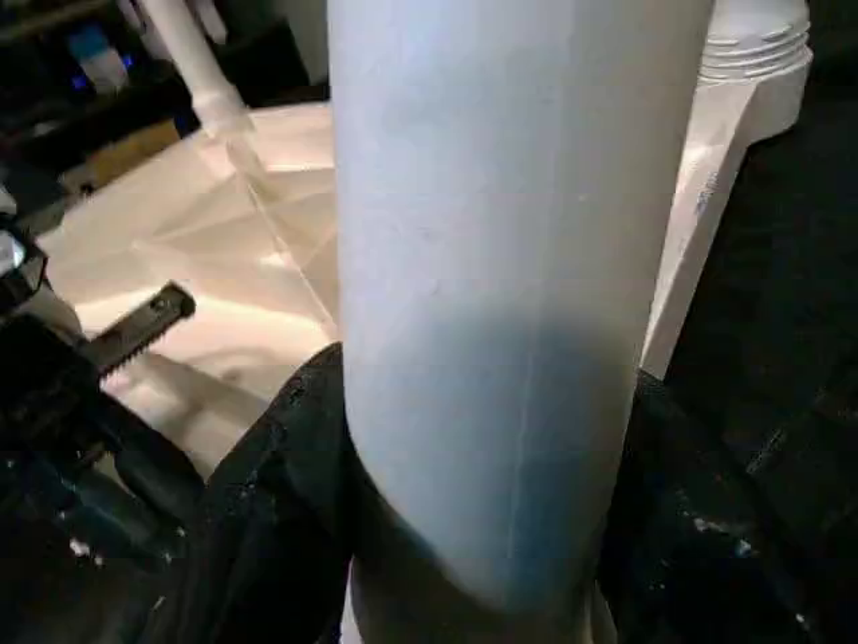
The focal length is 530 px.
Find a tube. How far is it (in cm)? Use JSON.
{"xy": [511, 130], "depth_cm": 5.0}
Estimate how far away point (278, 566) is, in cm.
6.1
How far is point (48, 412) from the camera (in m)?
0.182
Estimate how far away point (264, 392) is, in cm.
28.7
